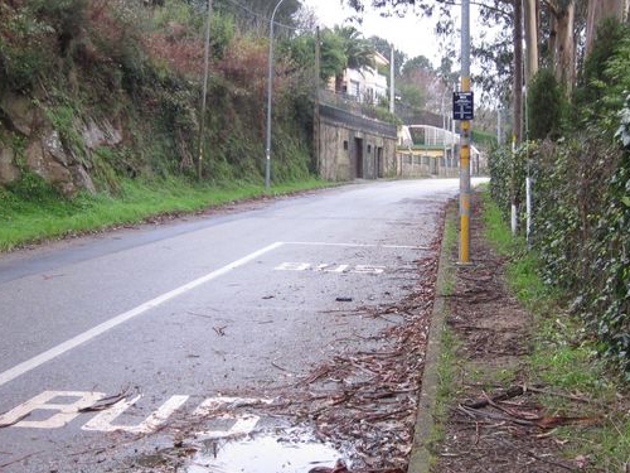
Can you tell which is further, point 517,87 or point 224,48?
point 224,48

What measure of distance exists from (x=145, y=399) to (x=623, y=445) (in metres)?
3.28

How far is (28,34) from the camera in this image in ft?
72.6

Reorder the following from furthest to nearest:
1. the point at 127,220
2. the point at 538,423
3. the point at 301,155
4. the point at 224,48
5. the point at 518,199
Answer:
the point at 301,155 > the point at 224,48 > the point at 127,220 > the point at 518,199 > the point at 538,423

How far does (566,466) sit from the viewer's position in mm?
4543

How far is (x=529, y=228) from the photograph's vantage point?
43.9ft

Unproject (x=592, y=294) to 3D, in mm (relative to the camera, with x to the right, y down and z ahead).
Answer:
(2430, 505, 7471)

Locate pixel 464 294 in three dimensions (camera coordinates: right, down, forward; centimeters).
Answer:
(176, 68, 1020)

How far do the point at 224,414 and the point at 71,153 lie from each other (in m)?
18.5

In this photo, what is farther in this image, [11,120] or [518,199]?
[11,120]

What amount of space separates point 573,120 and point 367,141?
171 ft

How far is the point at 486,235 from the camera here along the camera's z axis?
719 inches

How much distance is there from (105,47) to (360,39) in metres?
51.4

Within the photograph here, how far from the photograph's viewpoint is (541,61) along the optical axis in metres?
31.8

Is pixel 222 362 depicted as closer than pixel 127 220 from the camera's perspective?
Yes

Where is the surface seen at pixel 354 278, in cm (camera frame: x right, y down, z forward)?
(58, 60, 1250)

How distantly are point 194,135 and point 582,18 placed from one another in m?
14.3

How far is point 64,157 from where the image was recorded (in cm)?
2283

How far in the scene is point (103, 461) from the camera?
16.4ft

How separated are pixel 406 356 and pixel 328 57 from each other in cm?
5721

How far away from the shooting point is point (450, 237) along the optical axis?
1759cm

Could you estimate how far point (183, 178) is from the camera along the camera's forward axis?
31174 millimetres

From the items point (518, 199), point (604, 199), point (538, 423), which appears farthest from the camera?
point (518, 199)
